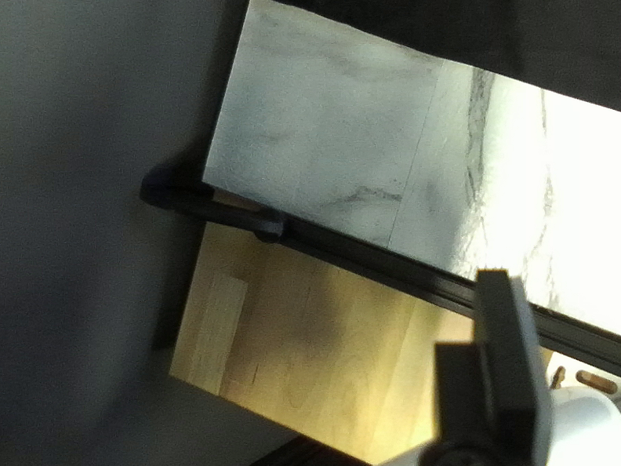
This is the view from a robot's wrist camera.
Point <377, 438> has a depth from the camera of 24.7 inches.
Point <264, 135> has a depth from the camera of 25.3 inches.
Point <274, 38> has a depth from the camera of 25.0 inches.
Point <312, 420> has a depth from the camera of 25.6 inches.
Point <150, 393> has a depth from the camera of 29.9 inches.
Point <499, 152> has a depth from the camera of 22.5 inches.
